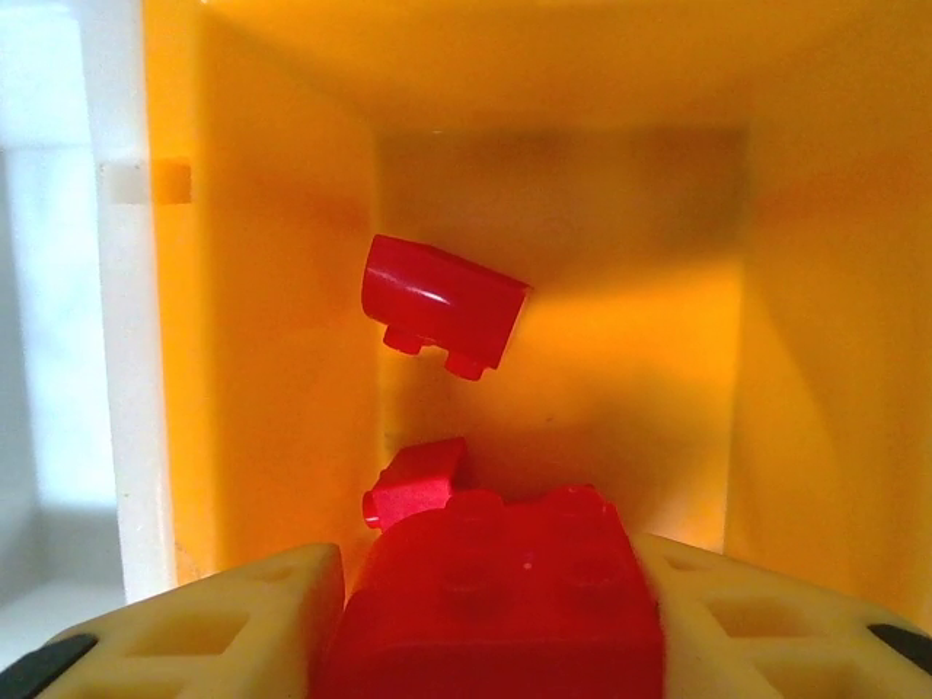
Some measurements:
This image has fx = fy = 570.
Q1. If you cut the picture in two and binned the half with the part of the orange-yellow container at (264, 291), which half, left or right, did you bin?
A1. left

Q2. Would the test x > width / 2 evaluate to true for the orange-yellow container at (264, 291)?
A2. no

